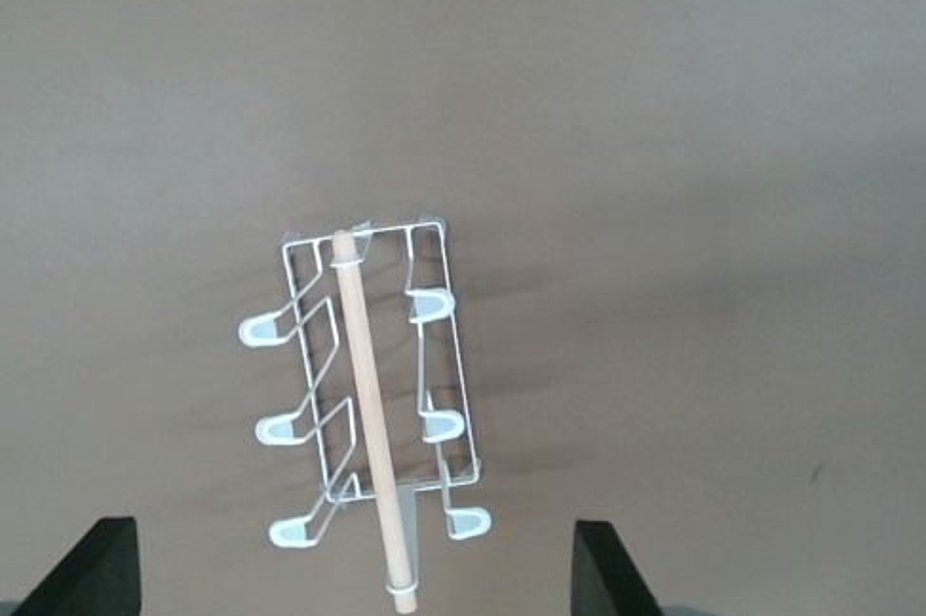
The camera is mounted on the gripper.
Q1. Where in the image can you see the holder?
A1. <442, 426>

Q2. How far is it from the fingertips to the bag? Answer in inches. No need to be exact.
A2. Not visible

